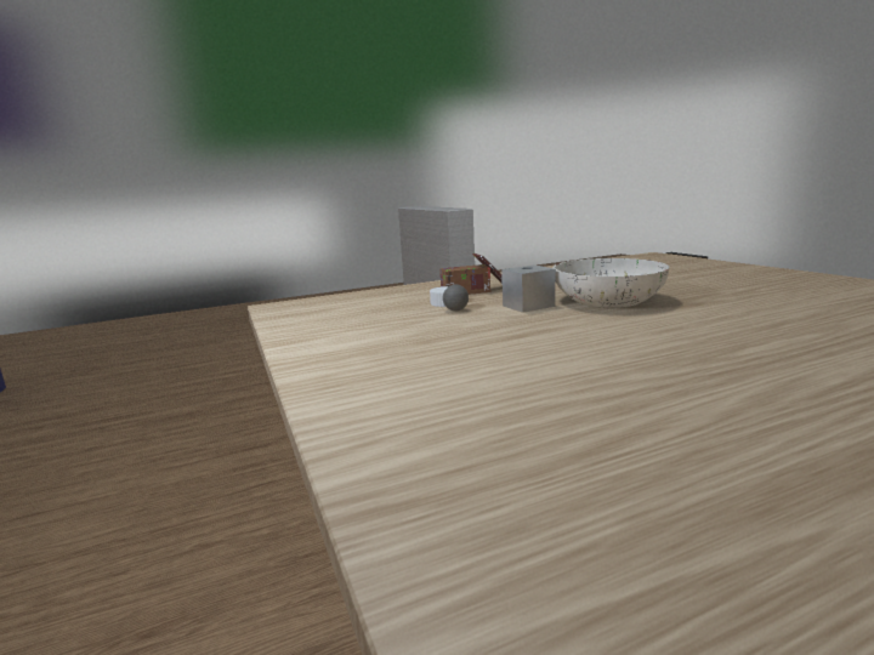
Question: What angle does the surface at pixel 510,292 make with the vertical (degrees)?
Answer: 0 deg

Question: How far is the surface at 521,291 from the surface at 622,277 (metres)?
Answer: 0.148 m

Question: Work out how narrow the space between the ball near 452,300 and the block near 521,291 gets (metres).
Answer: 0.057 m

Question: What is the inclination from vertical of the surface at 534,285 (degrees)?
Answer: 0 deg

